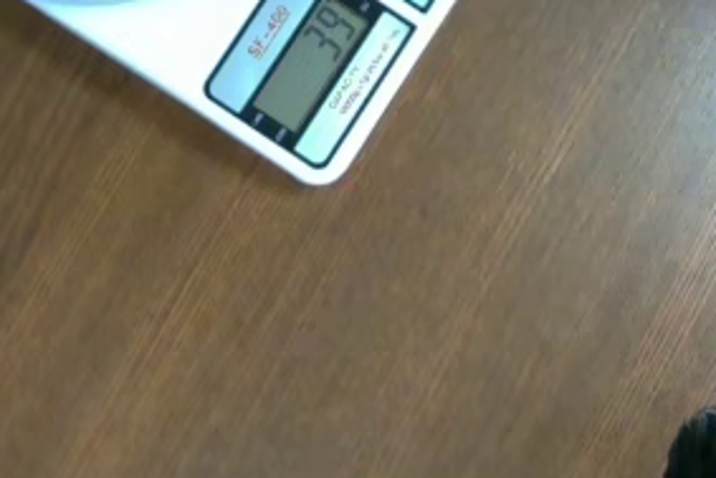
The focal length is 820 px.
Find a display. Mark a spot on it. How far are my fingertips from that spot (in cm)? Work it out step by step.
Where the fingertips would meet: pixel (288, 451), depth ≈ 9.5 cm
Display: pixel (327, 41), depth ≈ 31.6 cm
Forward = object depth - fingertip depth = 31.6 - 9.5 = 22.1 cm
Right of the fingertips ≈ 1.3 cm
Down from the fingertips ≈ -7.9 cm
Distance = √(forward² + right² + down²) = √(22.1² + 1.3² + (-7.9)²) = 23.5 cm
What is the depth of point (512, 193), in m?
0.33
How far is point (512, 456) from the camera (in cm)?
31.5
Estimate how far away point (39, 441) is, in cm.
31.9
